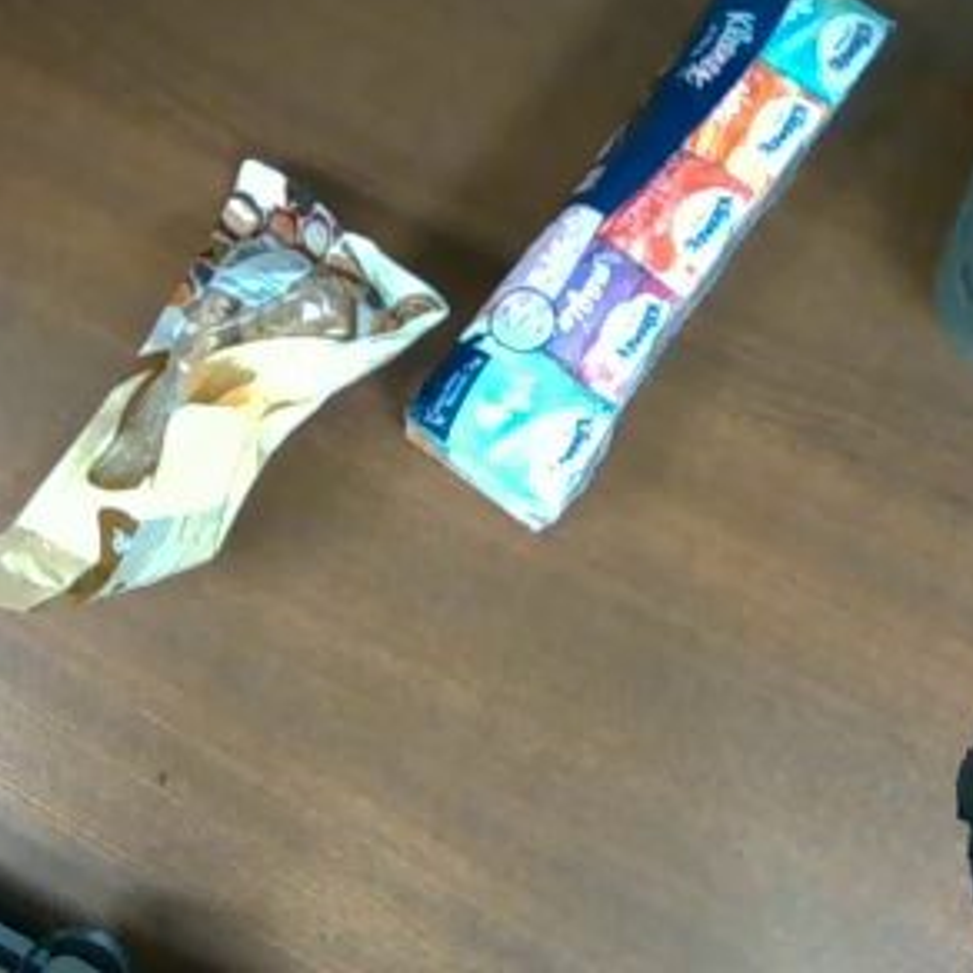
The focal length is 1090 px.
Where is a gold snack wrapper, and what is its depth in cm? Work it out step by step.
Pixel: (294, 311)
Opposite edges: (84, 598), (348, 234)
Span in pixels = sqrt((348 - 84)^2 + (598 - 234)^2) = 450 px
True span: about 17.6 cm
Distance from the camera = focal length * true span / span in pixels = 1090 * 17.6 / 450 = 42.6 cm
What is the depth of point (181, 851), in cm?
43.7
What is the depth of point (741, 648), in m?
0.462
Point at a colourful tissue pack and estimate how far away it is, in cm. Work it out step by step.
Pixel: (531, 388)
Opposite edges: (584, 181), (715, 278)
Span in pixels = sqrt((715 - 584)^2 + (278 - 181)^2) = 163 px
True span: about 6.7 cm
Distance from the camera = focal length * true span / span in pixels = 1090 * 6.7 / 163 = 44.8 cm
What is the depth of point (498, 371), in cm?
42.2
